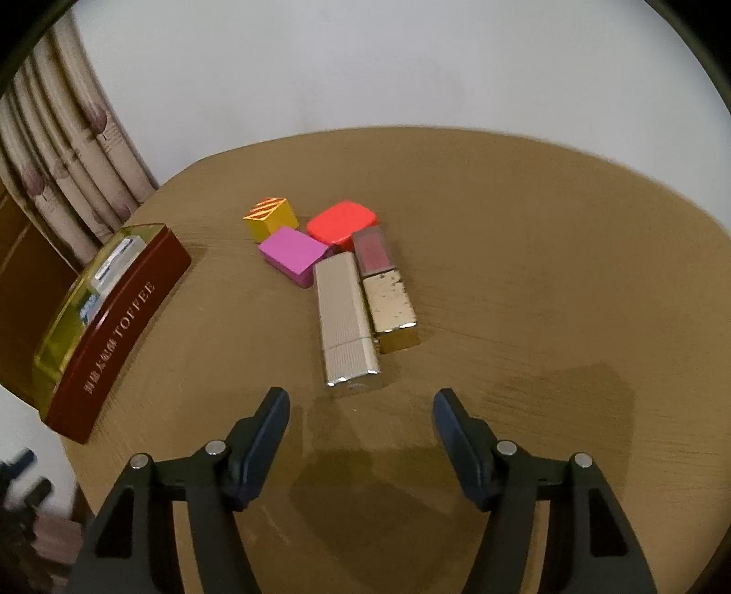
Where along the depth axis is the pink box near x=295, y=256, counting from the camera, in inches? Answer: 7.8 inches
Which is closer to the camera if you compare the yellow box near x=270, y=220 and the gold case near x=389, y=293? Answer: the gold case
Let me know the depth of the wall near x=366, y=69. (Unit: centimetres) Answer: 30.7 centimetres
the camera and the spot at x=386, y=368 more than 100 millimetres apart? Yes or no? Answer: yes
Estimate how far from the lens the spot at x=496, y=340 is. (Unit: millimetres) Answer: 151 millimetres
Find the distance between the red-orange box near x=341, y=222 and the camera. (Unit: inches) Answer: 8.2 inches
